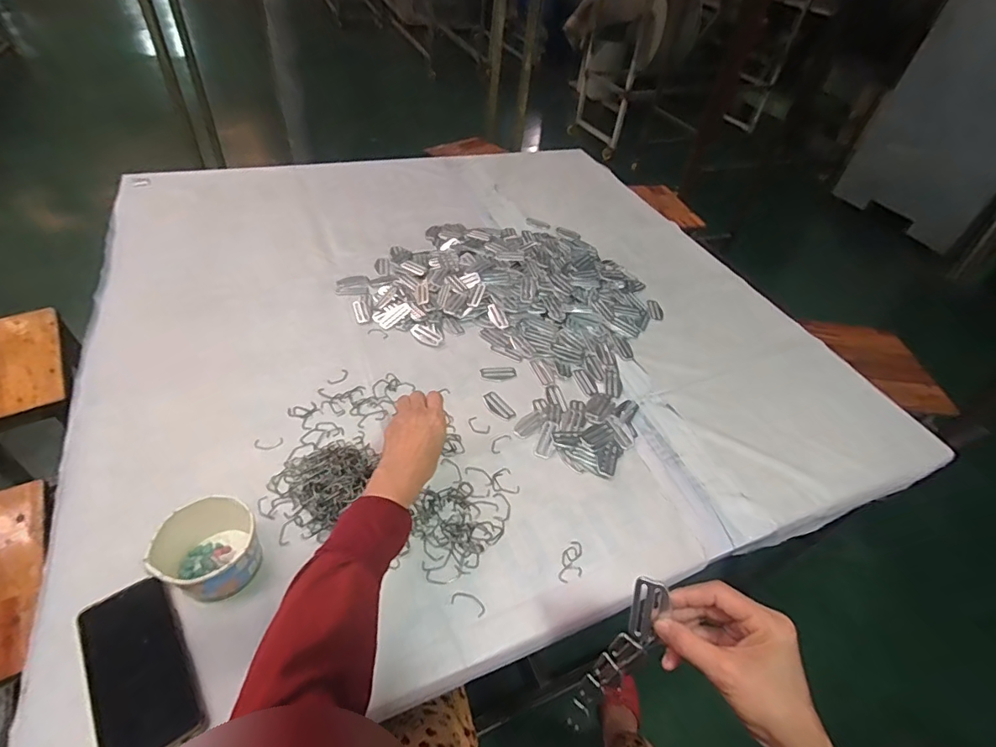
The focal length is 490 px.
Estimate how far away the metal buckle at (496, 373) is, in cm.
80.9
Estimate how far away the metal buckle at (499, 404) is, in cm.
75.5
